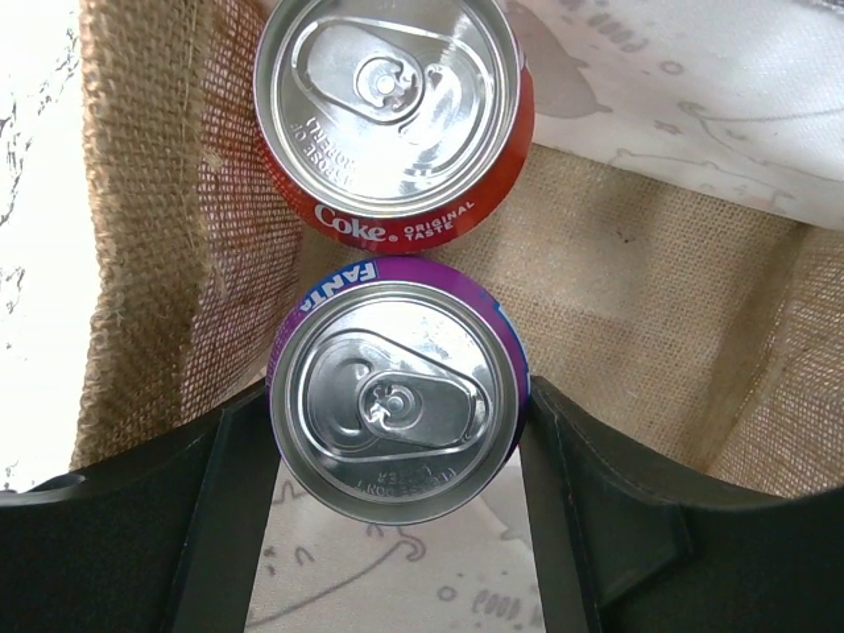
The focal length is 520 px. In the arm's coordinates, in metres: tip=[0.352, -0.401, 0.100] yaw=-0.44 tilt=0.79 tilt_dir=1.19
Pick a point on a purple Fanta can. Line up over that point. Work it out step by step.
Purple Fanta can: at (391, 401)
Where the gripper would land: (401, 387)
Error right in the picture ≈ 0.001 m
Error up in the picture ≈ 0.005 m, after correcting for the viewing angle (in raw pixels, the point is below the landing spot)
Picture right, in the arm's axes = (cos(yaw), sin(yaw)) = (cos(-0.44), sin(-0.44)) = (0.905, -0.426)
Picture up, in the arm's axes = (-sin(yaw), cos(yaw)) = (0.426, 0.905)
Move = error right × picture right + error up × picture up = 0.001 × (0.905, -0.426) + 0.005 × (0.426, 0.905) = (0.003, 0.004) m
Goal = tip + move = (0.352, -0.401) + (0.003, 0.004) = (0.355, -0.397) m
Distance to move = √(0.003² + 0.004²) = 0.005 m
Lined up before moving (within 0.02 m)? 0.005 < 0.02, so yes
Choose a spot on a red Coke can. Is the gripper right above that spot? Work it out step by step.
Red Coke can: at (391, 106)
Where the gripper would land: (401, 387)
Error right in the picture ≈ 0.002 m
Error up in the picture ≈ 0.066 m
Picture right, in the arm's axes = (cos(yaw), sin(yaw)) = (cos(-0.44), sin(-0.44)) = (0.905, -0.426)
Picture up, in the arm's axes = (-sin(yaw), cos(yaw)) = (0.426, 0.905)
Move = error right × picture right + error up × picture up = 0.002 × (0.905, -0.426) + 0.066 × (0.426, 0.905) = (0.030, 0.059) m
Goal = tip + move = (0.352, -0.401) + (0.030, 0.059) = (0.382, -0.342) m
Distance to move = √(0.030² + 0.059²) = 0.066 m
Lined up (within 0.02 m)? 0.066 ≥ 0.02, so no
